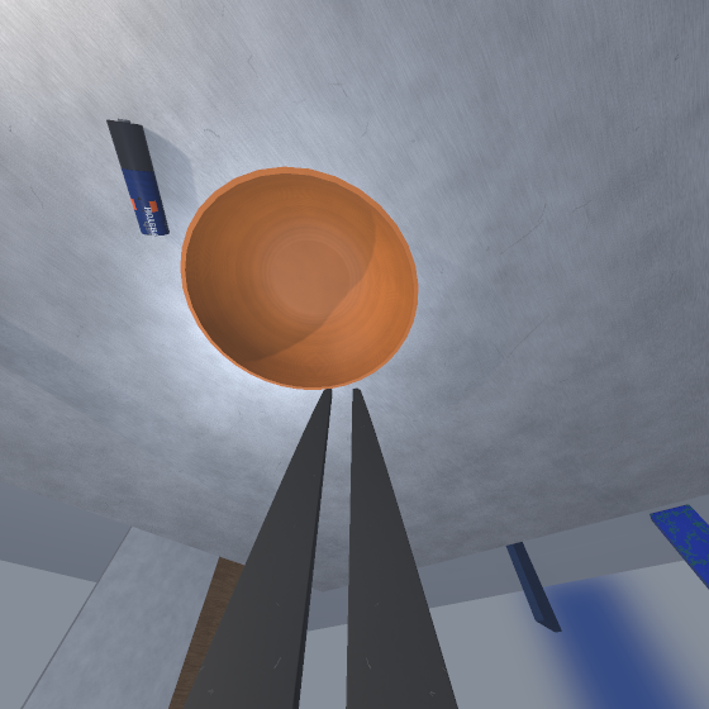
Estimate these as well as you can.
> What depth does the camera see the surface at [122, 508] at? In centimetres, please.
About 48.1 centimetres.
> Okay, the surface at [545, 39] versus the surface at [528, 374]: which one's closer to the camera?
The surface at [545, 39].
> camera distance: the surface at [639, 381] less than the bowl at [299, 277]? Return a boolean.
False
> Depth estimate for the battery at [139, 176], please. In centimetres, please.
About 18.0 centimetres.
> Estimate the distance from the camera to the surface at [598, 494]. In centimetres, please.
About 46.0 centimetres.
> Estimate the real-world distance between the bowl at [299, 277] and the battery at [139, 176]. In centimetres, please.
About 12.1 centimetres.
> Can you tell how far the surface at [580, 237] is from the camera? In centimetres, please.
About 21.9 centimetres.
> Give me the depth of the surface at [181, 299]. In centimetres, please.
About 24.9 centimetres.
